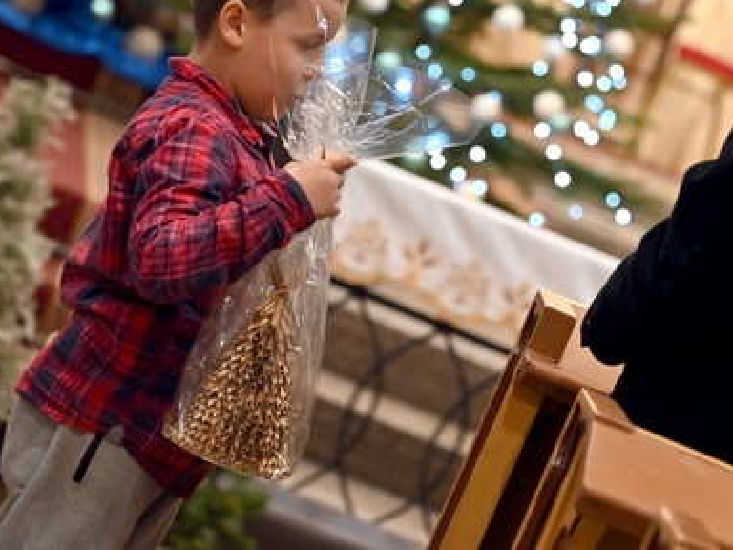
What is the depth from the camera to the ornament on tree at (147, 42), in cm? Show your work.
Opposite edges: (124, 42), (165, 43)
Real span parallel to the image plane: about 15.0 cm
Span in the image = sqrt((165 - 124)^2 + (43 - 42)^2) = 41 px
Focal length: about 3380 px
Depth = focal length * real span / span in the image = 3380 * 15.0 / 41 = 1236.6 cm
